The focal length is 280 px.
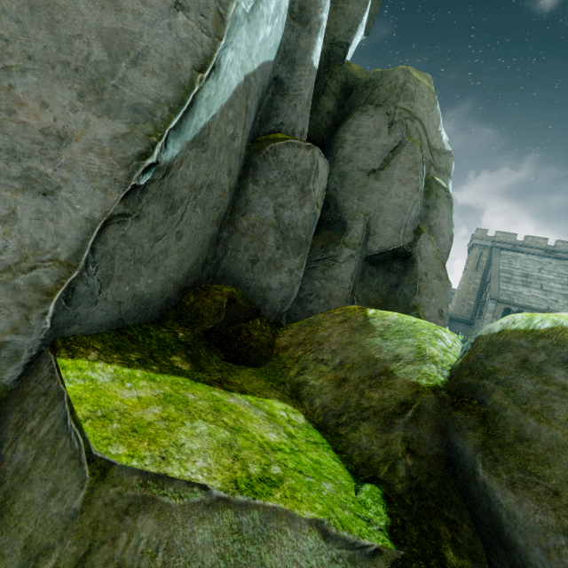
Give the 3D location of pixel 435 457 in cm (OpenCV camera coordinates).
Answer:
(134, 154, 252)

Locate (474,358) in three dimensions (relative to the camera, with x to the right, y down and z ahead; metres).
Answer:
(2.03, 0.79, 3.04)

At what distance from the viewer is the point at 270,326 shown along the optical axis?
5.15 meters

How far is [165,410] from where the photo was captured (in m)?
2.18

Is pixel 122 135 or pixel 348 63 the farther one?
pixel 348 63

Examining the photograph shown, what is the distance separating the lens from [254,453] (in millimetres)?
2121

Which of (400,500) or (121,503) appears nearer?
(121,503)

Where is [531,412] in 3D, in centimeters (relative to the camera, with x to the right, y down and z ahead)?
(199, 103, 228)

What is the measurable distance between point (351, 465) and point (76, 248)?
307cm

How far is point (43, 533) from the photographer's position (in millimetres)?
1449

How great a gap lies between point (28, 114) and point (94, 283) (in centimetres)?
148

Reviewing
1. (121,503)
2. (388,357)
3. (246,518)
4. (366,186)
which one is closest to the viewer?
(121,503)

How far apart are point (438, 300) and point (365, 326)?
11.5 feet

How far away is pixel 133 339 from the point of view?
315 cm

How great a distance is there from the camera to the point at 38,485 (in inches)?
64.0

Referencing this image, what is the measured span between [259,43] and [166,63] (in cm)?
190

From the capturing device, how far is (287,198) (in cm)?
524

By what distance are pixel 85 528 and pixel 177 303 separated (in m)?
2.92

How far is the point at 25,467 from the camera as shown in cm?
173

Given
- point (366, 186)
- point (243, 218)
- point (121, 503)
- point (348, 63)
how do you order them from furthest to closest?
point (348, 63) > point (366, 186) > point (243, 218) > point (121, 503)

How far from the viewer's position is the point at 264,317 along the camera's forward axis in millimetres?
5281

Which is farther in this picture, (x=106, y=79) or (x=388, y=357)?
(x=388, y=357)

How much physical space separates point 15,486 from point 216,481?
117 centimetres
